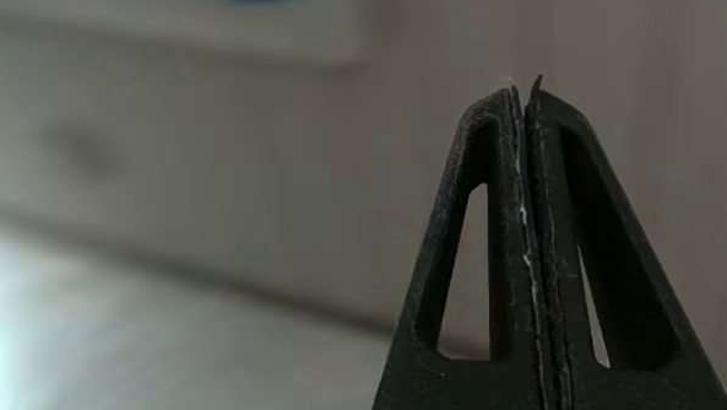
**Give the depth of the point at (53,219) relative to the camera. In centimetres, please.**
138.6

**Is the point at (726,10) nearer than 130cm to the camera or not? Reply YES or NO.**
YES.

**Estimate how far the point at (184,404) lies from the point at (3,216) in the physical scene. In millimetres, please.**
529

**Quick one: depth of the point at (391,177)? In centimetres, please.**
92.2

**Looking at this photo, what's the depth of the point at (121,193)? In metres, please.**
1.216

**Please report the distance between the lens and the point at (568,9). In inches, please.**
26.1

